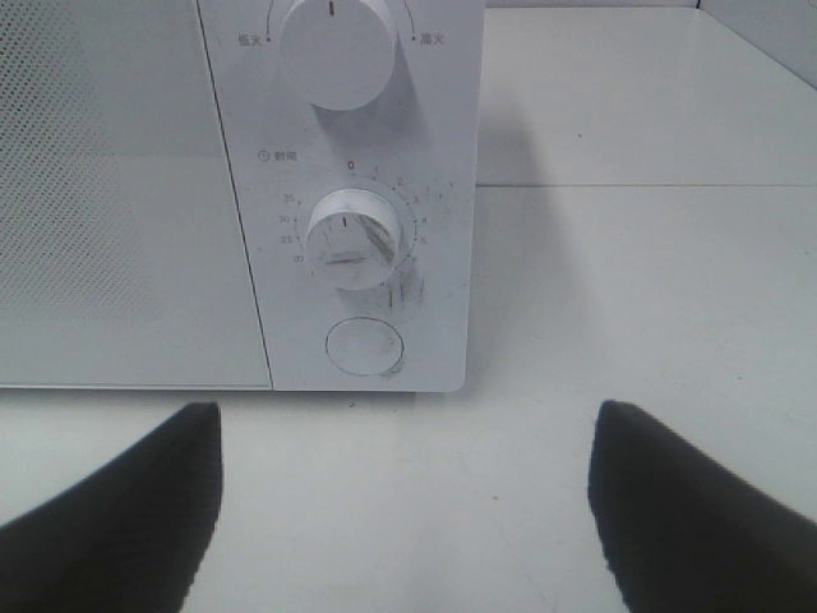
(1) Would the microwave at pixel [239, 178] be left of centre in a horizontally flipped copy of this image?
Solution: no
(2) Reading the photo as a north-up map, which of the small round button at pixel [364, 348] or the knob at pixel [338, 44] would you reach first when walking in from its northern edge?
Solution: the knob
